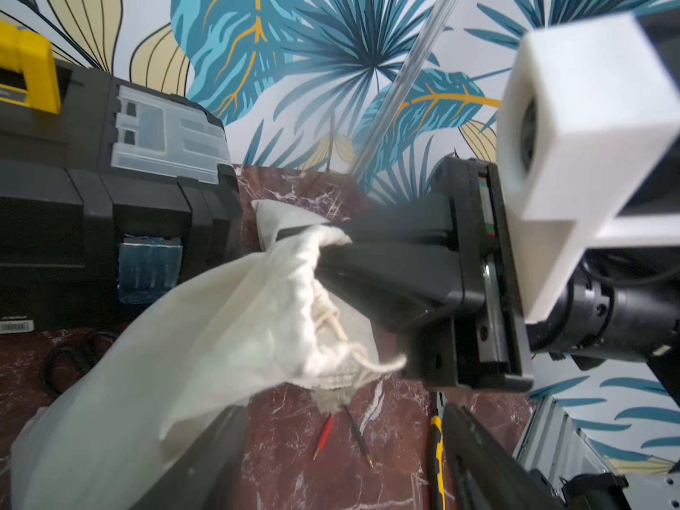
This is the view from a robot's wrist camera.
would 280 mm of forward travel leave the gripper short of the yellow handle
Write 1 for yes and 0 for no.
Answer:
0
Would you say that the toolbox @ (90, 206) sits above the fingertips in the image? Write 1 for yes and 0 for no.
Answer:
1
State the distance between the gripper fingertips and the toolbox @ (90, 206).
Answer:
232 mm
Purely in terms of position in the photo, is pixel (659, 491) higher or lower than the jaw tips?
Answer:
lower
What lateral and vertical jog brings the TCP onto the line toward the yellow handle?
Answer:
left by 226 mm / up by 115 mm
